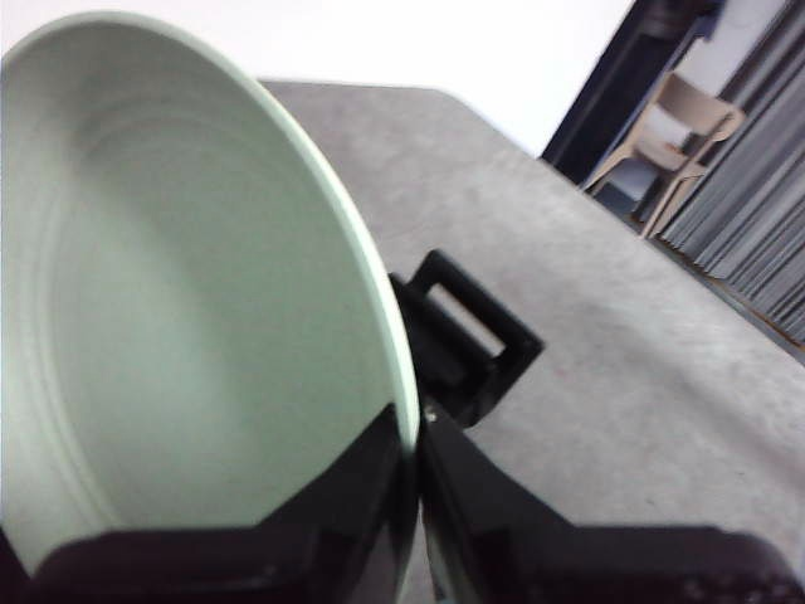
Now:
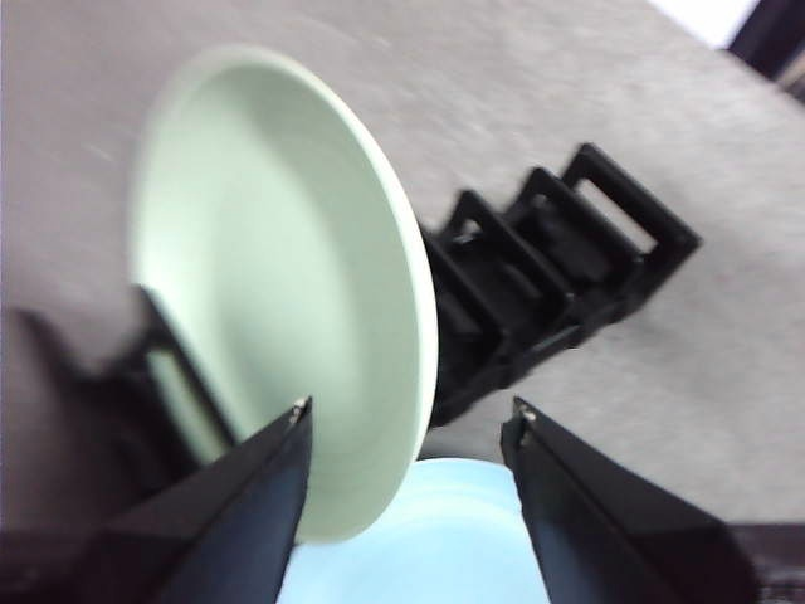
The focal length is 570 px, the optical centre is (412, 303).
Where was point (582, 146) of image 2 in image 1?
[431, 252]
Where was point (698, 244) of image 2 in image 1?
[542, 347]
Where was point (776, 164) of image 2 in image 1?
[594, 263]
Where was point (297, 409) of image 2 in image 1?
on the gripper
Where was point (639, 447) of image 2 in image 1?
hidden
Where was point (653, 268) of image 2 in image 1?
[504, 370]
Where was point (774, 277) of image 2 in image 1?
[603, 369]
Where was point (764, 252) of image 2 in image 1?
[593, 346]
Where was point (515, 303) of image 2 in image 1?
hidden
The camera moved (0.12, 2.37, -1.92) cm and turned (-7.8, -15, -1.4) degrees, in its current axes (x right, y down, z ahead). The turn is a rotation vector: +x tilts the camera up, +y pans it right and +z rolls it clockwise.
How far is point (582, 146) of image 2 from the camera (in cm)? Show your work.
Match in image 1: (431, 252)
Lens distortion: small
Without the rotation = (431, 252) rotated by (7.8, 15, 1.4) degrees = (590, 170)
Parallax in y = 170 - 146 = 24 px
Pixels from centre = 170 - 303 = -133 px
Depth = (focal length · move down - pixels from centre · move ahead) / parallax = (570 · 2.37 - (-133) · (-1.92)) / 24 = (1350.9 - 255.36) / 24 = 1095.54 / 24 = 45.6 cm
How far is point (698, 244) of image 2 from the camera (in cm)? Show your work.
Match in image 1: (542, 347)
Lens distortion: small
Without the rotation = (542, 347) rotated by (7.8, 15, 1.4) degrees = (713, 275)
Parallax in y = 275 - 244 = 31 px
Pixels from centre = 275 - 303 = -28 px
Depth = (focal length · move down - pixels from centre · move ahead) / parallax = (570 · 2.37 - (-28) · (-1.92)) / 31 = (1350.9 - 53.76) / 31 = 1297.14 / 31 = 41.8 cm
